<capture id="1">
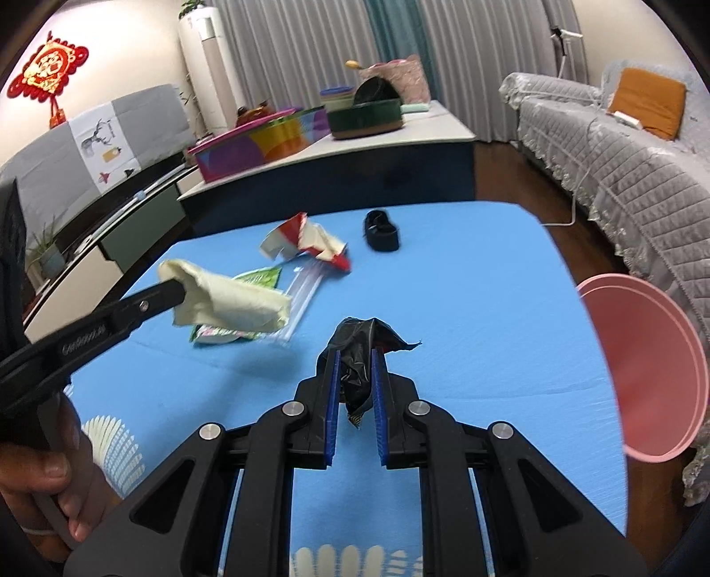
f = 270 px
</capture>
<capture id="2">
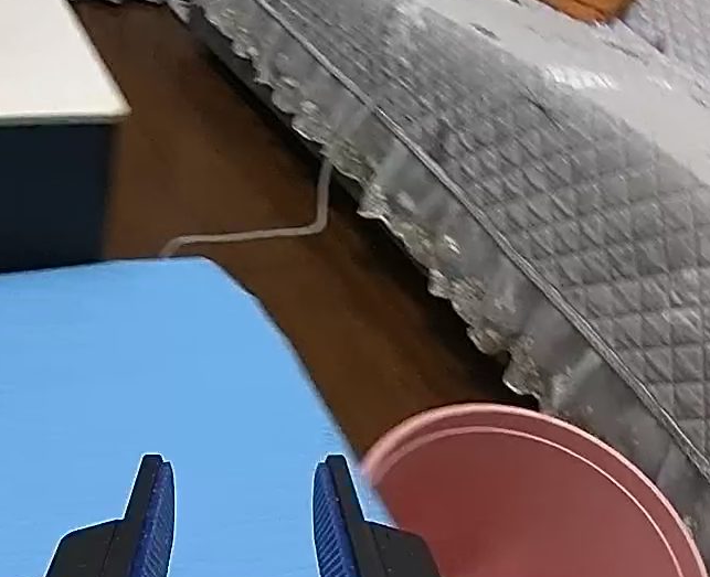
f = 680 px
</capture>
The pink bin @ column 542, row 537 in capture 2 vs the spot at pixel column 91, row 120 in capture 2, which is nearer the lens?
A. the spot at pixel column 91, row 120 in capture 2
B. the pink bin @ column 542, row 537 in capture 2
A.
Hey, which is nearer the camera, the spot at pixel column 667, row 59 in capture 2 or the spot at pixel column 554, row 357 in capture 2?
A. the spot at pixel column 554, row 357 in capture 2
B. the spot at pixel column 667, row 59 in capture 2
A.
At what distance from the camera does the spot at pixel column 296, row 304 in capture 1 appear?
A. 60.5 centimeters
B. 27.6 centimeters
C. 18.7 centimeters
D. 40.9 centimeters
B.
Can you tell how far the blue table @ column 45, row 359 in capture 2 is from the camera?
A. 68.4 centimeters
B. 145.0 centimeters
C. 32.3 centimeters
C.
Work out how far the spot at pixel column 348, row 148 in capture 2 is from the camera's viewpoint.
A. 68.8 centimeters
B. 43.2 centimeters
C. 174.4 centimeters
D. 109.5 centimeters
D.
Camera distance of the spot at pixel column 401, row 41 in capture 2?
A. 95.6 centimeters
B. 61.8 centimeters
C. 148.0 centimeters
A.
